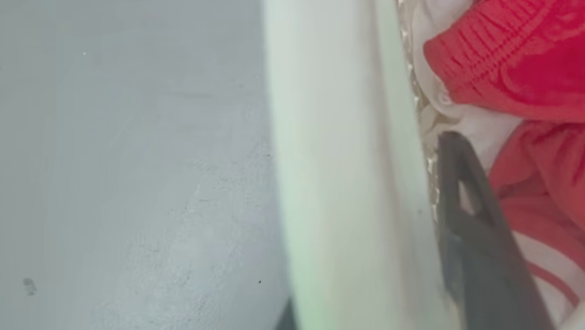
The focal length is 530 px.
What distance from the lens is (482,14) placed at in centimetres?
14.0

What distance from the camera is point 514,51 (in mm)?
139

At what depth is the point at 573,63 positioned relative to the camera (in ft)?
0.450

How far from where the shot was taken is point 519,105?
142 millimetres

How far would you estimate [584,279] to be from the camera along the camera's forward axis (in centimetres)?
15.5
